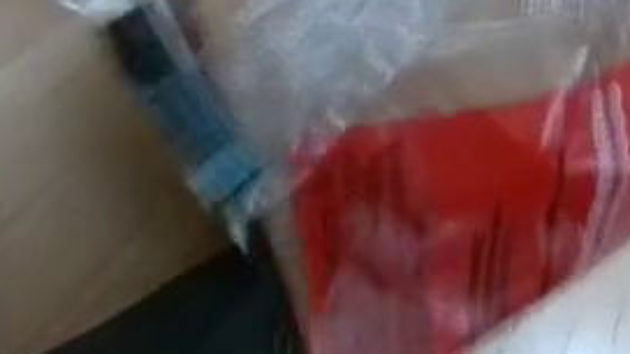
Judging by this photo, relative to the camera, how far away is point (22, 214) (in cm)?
9.0

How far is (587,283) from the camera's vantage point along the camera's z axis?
15.1cm

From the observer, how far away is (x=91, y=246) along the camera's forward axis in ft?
0.311

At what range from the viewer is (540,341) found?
143 millimetres

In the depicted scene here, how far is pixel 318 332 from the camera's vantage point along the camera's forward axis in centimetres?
9.2

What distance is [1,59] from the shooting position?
8.9cm

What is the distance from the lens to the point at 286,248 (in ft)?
0.291

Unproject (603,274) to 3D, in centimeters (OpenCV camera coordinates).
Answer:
(6.1, 2.1, 15.5)

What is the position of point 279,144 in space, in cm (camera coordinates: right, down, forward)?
(-0.4, -0.4, 8.7)

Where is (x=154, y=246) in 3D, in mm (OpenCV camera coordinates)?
(-20, 8, 99)

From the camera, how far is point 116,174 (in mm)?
96

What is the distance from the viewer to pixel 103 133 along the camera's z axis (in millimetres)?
95

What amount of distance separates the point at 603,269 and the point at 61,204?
11.1 centimetres

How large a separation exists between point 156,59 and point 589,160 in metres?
0.057

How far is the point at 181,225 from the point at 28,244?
18mm
